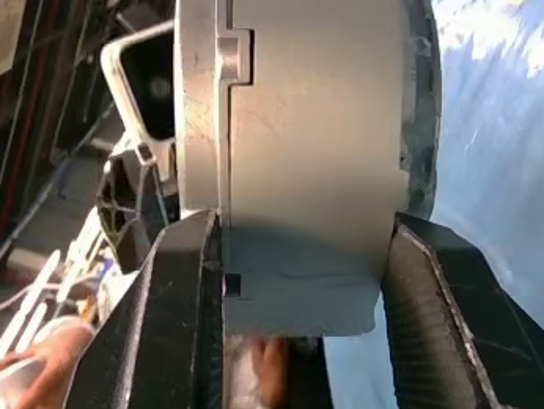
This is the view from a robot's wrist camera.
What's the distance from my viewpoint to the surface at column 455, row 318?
I'd say 7.1 cm.
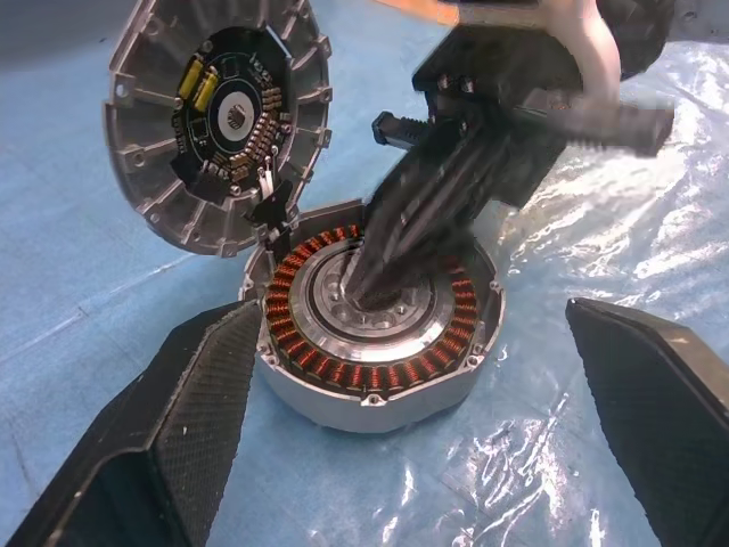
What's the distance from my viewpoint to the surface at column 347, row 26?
I'd say 39.1 cm.
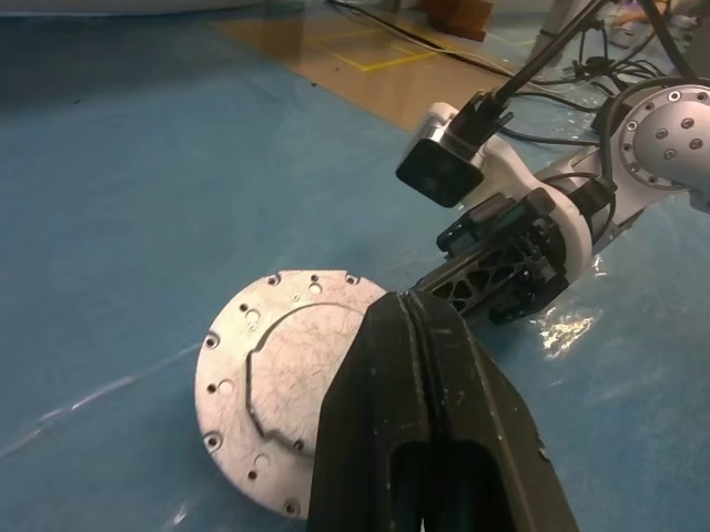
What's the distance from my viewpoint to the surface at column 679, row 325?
I'd say 29.0 cm.
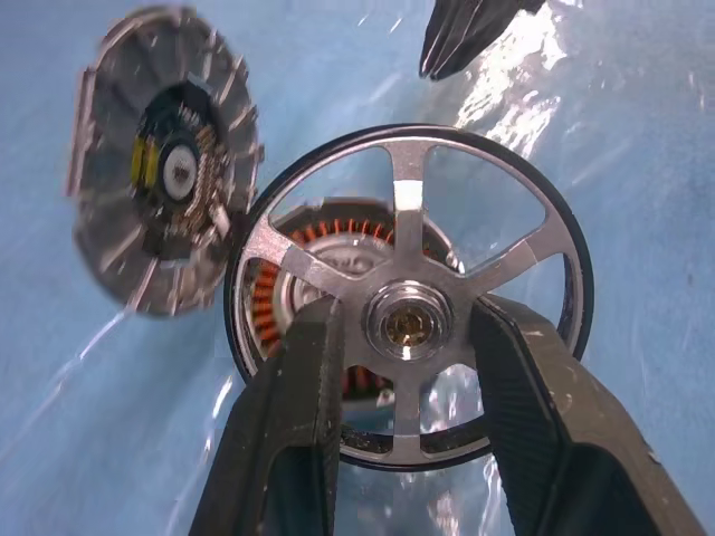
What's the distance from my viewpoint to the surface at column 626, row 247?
I'd say 21.5 cm.
